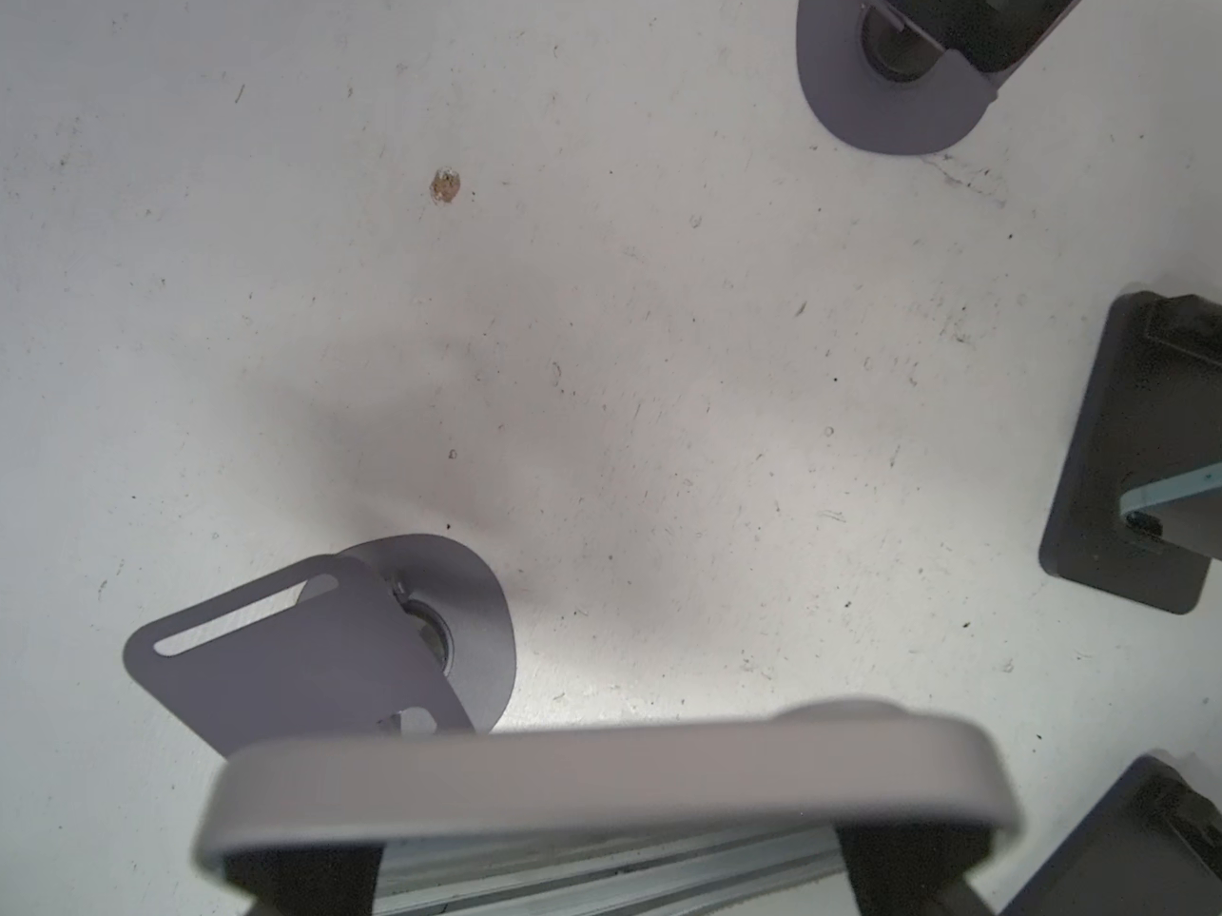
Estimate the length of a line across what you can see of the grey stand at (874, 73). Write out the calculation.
True size: about 8.2 cm
Opposite edges: (798, 10), (956, 142)
Size in the image = sqrt((956 - 798)^2 + (142 - 10)^2) = 206 px
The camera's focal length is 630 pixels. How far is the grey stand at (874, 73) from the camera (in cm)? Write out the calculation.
Distance = focal length * true size / size in the image = 630 * 8.2 / 206 = 25.1 cm
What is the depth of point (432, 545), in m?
0.247
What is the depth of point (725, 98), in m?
0.255
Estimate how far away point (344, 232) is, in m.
0.242
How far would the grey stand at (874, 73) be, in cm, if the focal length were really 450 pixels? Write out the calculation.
Distance = focal length * true size / size in the image = 450 * 8.2 / 206 = 17.9 cm
